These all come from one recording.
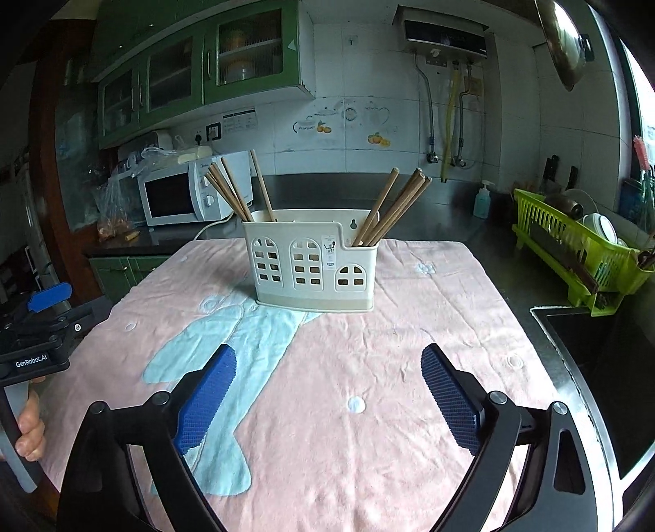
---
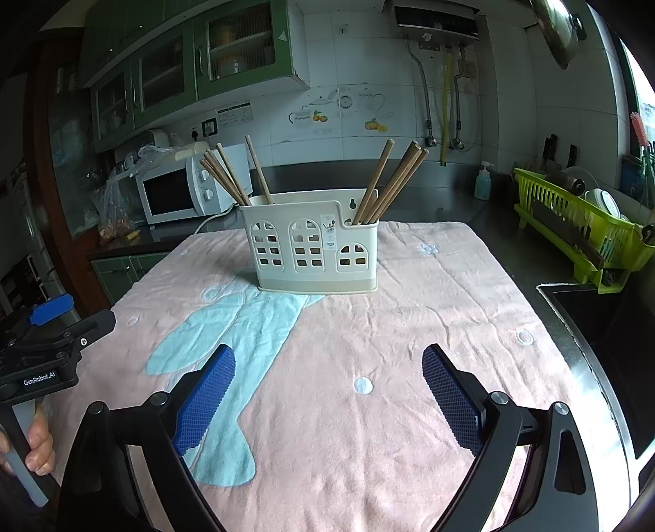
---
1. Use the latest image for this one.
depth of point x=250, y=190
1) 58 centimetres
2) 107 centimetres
2)
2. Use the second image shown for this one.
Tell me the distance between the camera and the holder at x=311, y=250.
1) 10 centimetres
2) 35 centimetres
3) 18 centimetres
2)
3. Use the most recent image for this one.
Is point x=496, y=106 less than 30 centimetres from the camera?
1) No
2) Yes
1)
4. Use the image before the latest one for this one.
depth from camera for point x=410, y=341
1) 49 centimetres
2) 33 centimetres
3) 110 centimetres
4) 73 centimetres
2)
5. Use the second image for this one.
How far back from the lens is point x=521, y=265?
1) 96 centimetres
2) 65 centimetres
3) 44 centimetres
3)
